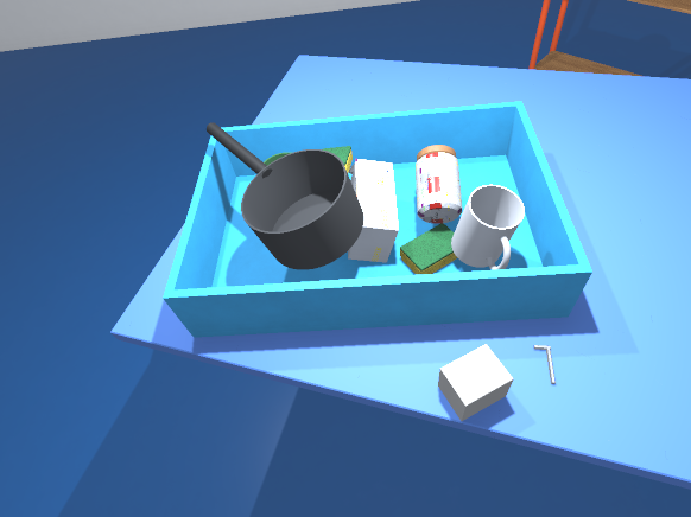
The spot at <501, 93> or the spot at <314, 134>, which one's closer? the spot at <314, 134>
how far between the pot at pixel <298, 203> and the mug at pixel <482, 237> approximately 0.317m
Based on this photo, what's the distance between the jar at pixel <438, 184> and the spot at <314, 134>? approximately 0.290m
Distance of the sponge at pixel <429, 250> from the lens? approximately 0.764m
Please give distance of the spot at <216, 224> from the sponge at pixel <429, 250>. approximately 0.395m
What's the camera depth reading for the jar at pixel <438, 184>? approximately 0.747m
